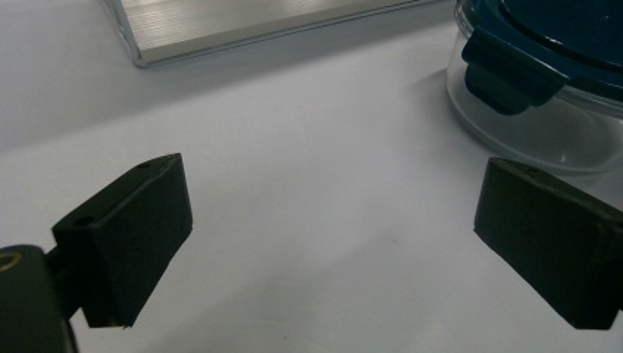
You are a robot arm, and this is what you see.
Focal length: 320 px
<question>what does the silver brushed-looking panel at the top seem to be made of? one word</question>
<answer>metal</answer>
<question>I'm checking: the spot at x=525, y=97 further than 8 cm from the camera? Answer yes or no.</question>
<answer>Yes.</answer>
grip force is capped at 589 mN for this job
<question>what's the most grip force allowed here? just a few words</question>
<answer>589 mN</answer>
<question>I'm checking: the lidded container seen at x=544, y=81 further than 8 cm from the camera? Answer yes or no.</question>
<answer>Yes.</answer>
<question>How far from the camera would you say the spot at x=294, y=246 is? No need to be exact.</question>
<answer>It's roughly 15 cm from the lens.</answer>
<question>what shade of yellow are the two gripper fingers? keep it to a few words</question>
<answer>not yellow, they're black</answer>
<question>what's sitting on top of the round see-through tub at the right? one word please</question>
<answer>lid</answer>
